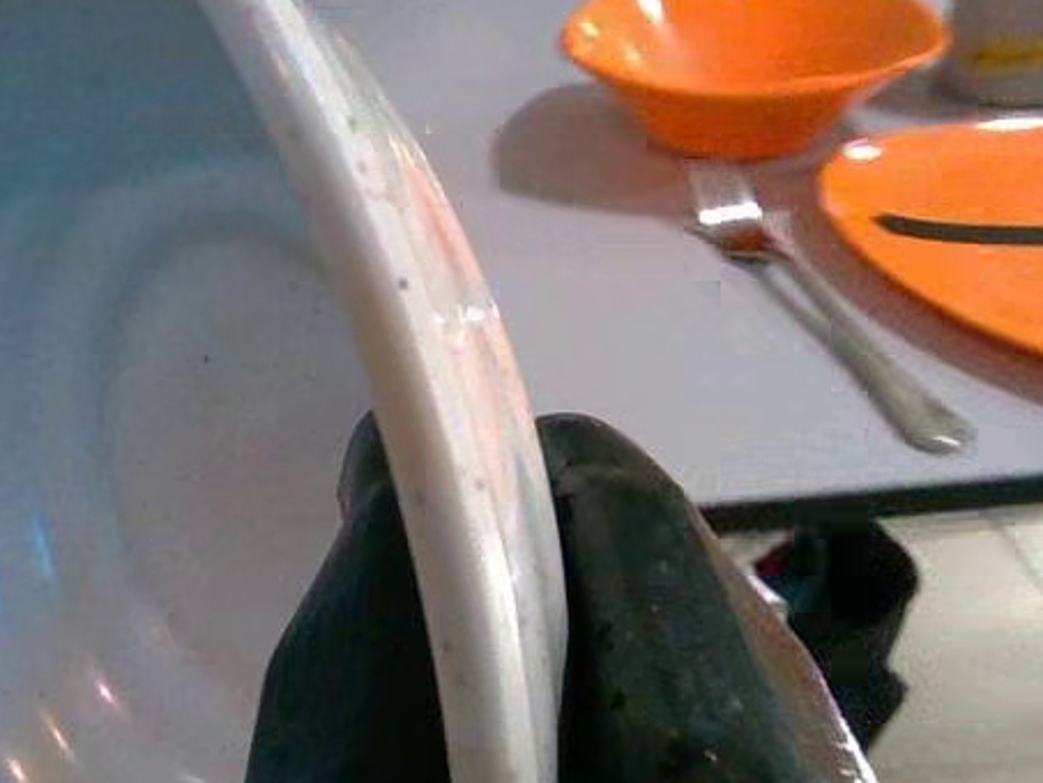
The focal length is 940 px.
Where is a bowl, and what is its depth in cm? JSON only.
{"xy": [689, 44], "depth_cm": 53.9}
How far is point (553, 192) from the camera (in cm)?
47.0
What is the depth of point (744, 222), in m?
0.417
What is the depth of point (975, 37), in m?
0.490
